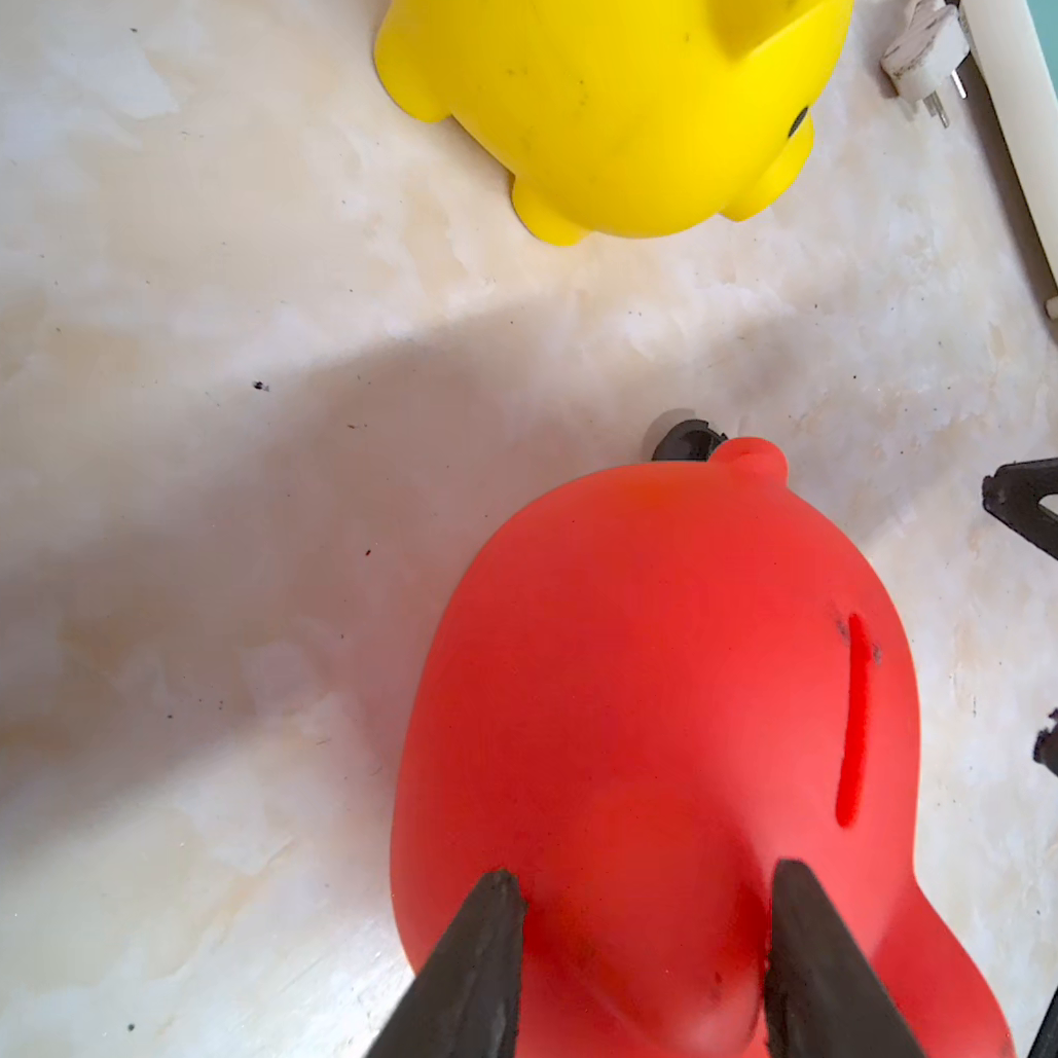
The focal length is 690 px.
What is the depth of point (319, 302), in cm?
17.4
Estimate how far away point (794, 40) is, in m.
0.149
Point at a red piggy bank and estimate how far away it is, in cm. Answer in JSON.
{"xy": [663, 726], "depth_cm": 10.3}
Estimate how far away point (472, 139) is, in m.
0.206
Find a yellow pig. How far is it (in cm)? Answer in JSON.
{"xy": [629, 58], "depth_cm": 14.7}
